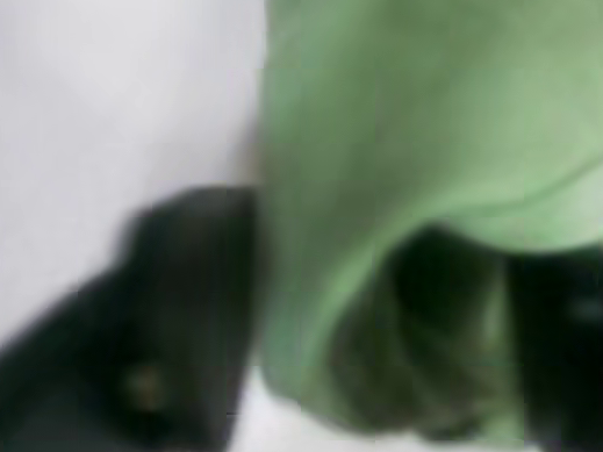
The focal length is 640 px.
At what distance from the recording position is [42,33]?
20.7 centimetres

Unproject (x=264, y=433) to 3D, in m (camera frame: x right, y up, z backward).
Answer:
(-0.011, -0.067, -0.204)

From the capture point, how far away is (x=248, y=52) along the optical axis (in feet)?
0.67

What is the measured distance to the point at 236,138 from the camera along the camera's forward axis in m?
0.20

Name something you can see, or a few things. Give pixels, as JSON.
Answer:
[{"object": "T-shirt", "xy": [560, 55]}]

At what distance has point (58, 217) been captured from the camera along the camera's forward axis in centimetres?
20.5

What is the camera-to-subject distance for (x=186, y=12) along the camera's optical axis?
0.20m

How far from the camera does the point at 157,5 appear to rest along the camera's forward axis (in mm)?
205

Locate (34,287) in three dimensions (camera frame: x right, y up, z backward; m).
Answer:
(-0.081, -0.019, -0.205)

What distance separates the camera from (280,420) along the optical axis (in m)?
0.20

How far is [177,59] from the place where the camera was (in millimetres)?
205
